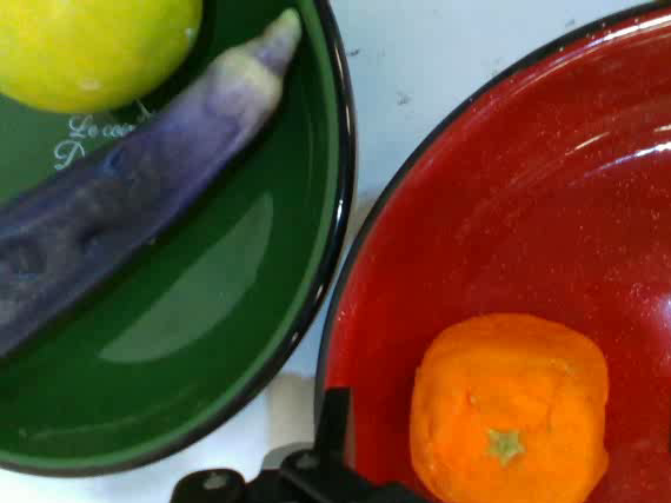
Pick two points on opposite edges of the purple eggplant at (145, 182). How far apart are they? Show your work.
True size ≈ 3.1 cm
Opposite edges: (115, 141), (174, 221)
Size in the image = sqrt((174 - 115)^2 + (221 - 141)^2) = 99 px
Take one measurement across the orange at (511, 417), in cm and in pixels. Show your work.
True size ≈ 5.4 cm
Opposite edges: (410, 417), (605, 417)
Size in the image = 605 - 410 = 195 px
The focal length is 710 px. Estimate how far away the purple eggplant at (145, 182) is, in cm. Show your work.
Distance = focal length * true size / size in the image = 710 * 3.1 / 99 = 22.2 cm
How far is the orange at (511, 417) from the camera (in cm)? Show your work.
Distance = focal length * true size / size in the image = 710 * 5.4 / 195 = 19.7 cm
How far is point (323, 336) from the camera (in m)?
0.23
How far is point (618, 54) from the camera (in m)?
0.20
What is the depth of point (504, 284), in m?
0.24
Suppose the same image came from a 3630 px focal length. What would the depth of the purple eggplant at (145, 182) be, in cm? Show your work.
Distance = focal length * true size / size in the image = 3630 * 3.1 / 99 = 113.7 cm
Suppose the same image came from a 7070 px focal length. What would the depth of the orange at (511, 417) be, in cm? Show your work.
Distance = focal length * true size / size in the image = 7070 * 5.4 / 195 = 195.8 cm
